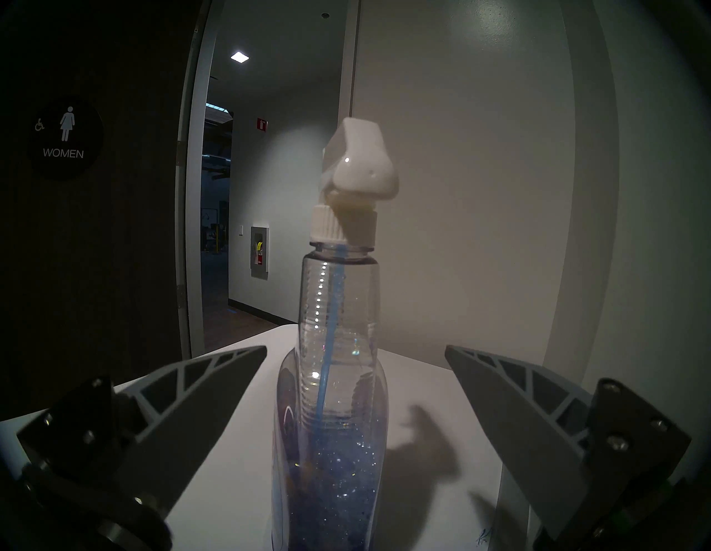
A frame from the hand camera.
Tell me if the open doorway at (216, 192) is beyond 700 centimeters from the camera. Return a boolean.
false
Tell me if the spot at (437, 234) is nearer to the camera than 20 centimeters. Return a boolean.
false
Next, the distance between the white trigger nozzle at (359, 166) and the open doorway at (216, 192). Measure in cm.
Measured in 3D, the distance from the white trigger nozzle at (359, 166) to the open doorway at (216, 192) is 469.1 centimeters.
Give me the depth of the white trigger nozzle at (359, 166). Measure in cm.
In this image, the depth of the white trigger nozzle at (359, 166) is roughly 9.3 centimeters.
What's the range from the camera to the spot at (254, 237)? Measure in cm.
The depth of the spot at (254, 237) is 321.6 centimeters.
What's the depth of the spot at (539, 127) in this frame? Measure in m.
The range from the camera to the spot at (539, 127) is 0.383 meters.
